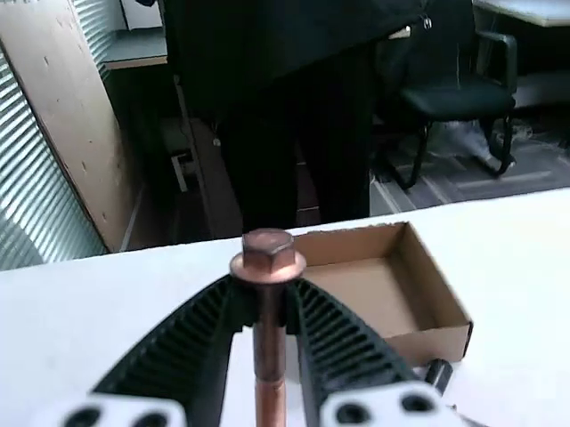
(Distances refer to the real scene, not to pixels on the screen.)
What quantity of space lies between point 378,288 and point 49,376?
13.51 inches

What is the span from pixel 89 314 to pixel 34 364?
0.069 m

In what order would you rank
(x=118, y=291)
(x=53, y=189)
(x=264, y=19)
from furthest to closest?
(x=53, y=189), (x=264, y=19), (x=118, y=291)

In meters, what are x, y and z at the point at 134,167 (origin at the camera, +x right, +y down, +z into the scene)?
(-0.535, -0.159, 1.429)

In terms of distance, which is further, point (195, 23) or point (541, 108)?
point (541, 108)

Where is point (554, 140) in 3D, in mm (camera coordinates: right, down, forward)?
(1283, -341, 1919)

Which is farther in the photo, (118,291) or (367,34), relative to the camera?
(367,34)

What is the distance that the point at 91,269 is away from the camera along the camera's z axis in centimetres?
50.6

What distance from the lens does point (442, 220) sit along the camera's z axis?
0.532 m

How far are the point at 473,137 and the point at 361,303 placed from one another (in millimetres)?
1770

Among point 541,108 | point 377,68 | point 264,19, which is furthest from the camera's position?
point 541,108

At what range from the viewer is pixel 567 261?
458 millimetres

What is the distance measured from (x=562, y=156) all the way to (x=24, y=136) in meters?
2.042

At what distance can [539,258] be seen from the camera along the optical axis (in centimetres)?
46.4

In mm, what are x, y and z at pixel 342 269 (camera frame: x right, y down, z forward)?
(68, 67, 474)

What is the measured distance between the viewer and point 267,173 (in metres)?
0.926

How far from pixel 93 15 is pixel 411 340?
4.697 ft

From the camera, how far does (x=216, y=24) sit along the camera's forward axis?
733 mm

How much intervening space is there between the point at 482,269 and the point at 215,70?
0.591m

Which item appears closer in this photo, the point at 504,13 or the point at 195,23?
the point at 195,23

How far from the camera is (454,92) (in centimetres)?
158.8

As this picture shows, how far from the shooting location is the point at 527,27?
1.794 metres

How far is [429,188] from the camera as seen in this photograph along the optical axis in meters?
1.681
